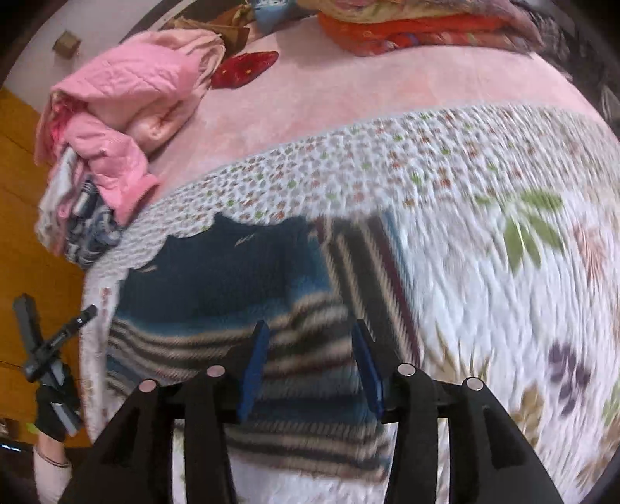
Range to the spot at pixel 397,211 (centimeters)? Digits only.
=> 23.0
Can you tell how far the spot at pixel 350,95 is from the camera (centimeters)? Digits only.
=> 31.9
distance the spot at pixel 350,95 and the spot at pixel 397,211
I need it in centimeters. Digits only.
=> 24.3
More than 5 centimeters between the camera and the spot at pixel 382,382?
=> Yes.
